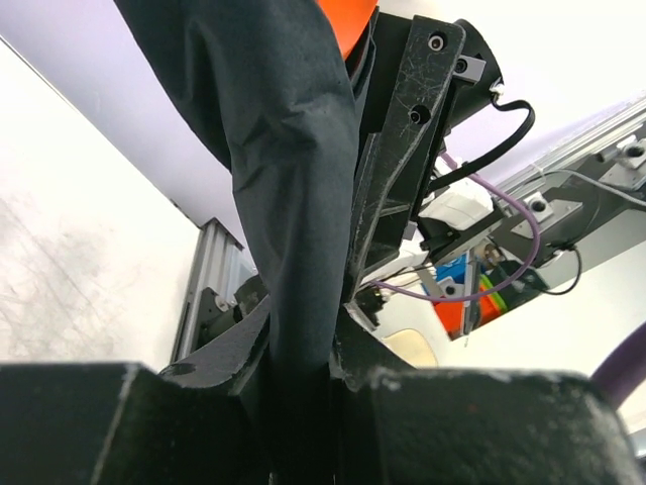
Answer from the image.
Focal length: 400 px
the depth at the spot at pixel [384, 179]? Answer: 13.7 centimetres
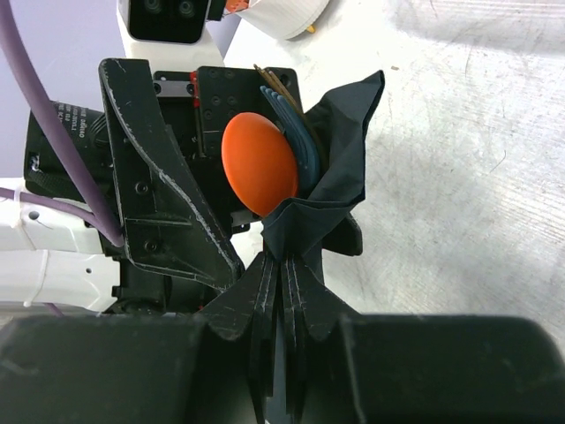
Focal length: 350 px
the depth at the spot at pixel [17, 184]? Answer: 27.5 centimetres
